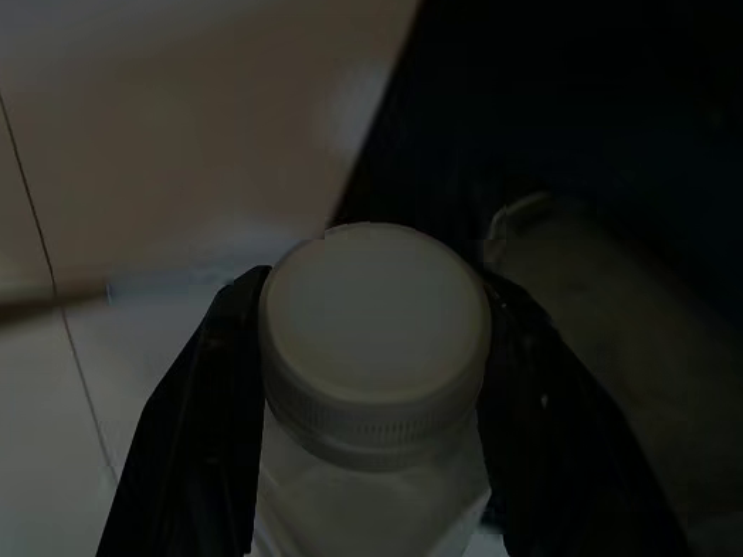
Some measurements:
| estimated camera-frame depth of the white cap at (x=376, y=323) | 8.5 cm |
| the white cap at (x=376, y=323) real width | 3.3 cm |
